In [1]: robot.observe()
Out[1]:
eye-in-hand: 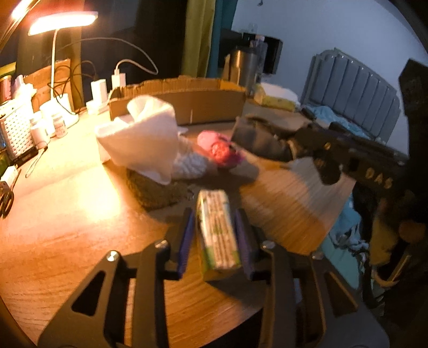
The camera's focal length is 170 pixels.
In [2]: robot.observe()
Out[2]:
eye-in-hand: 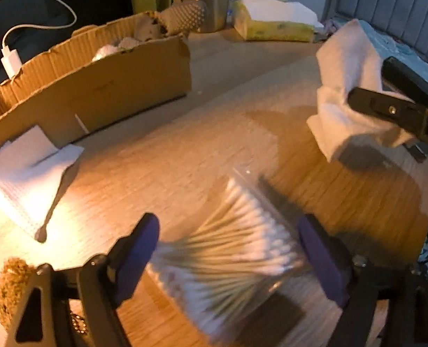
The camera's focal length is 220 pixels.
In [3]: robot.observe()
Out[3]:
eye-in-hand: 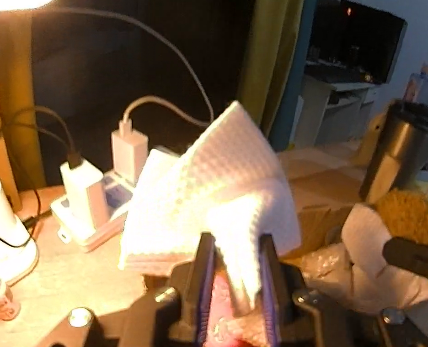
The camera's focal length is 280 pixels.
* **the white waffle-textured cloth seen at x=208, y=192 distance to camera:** 12.6 centimetres
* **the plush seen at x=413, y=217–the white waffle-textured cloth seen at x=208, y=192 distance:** 11.9 centimetres
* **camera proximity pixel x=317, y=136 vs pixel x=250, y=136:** pixel x=250, y=136
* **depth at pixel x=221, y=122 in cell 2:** 18.5 centimetres
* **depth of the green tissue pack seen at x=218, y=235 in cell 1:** 9.7 centimetres
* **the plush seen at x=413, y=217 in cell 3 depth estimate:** 13.0 centimetres
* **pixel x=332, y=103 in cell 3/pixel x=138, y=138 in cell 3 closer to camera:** pixel x=138, y=138 in cell 3
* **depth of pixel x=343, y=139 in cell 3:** 154.0 centimetres
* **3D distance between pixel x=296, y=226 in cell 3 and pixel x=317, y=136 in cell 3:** 114.3 centimetres
